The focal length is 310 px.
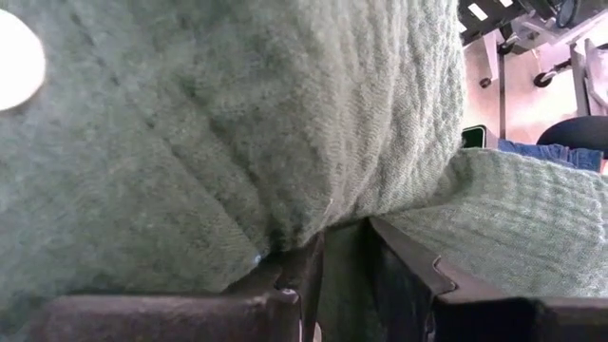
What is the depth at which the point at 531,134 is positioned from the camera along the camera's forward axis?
2.21 m

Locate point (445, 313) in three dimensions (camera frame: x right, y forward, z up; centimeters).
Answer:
(2.2, 5.0, -2.3)

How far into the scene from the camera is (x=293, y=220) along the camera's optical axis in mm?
76

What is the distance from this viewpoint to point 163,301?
0.114 ft

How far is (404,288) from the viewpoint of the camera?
0.218ft

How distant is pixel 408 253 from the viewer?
0.236 ft

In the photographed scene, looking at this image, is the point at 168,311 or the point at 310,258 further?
the point at 310,258

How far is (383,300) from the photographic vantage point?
81 mm

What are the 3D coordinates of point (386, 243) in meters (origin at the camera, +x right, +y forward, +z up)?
(0.020, 0.077, -0.017)

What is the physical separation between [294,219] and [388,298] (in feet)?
0.10

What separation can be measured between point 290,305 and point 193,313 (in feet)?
0.06

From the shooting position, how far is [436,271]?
0.06 m

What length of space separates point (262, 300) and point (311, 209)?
4.2cm

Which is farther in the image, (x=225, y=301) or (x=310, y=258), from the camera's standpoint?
(x=310, y=258)

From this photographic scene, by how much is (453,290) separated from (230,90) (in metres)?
0.06

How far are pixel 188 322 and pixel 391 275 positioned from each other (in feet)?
0.17

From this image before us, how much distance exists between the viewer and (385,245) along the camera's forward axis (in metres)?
0.08

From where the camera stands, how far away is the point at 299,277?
0.06m

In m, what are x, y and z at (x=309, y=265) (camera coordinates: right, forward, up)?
(0.001, 0.069, -0.020)

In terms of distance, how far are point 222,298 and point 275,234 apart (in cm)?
4.3
